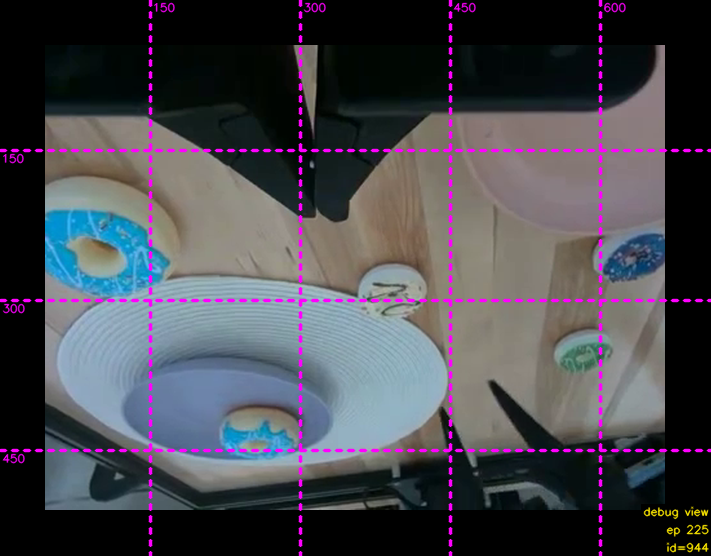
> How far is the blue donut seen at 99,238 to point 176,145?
Straight-line distance, the blue donut seen at 99,238 to point 176,145: 0.07 metres.
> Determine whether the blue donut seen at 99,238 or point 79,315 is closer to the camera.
Of the blue donut seen at 99,238 and point 79,315, the camera is closer to the blue donut seen at 99,238.
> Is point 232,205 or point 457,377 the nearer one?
Out of point 232,205 and point 457,377, closest to the camera is point 232,205.
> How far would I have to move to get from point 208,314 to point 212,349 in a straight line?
Straight-line distance, point 208,314 to point 212,349: 0.05 metres.
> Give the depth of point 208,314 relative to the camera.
The photo places point 208,314 at a depth of 0.33 metres.
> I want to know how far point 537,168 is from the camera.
By my estimate, point 537,168 is 0.24 metres from the camera.
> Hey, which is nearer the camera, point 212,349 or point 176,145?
Depth-wise, of point 212,349 and point 176,145, the nearer is point 176,145.
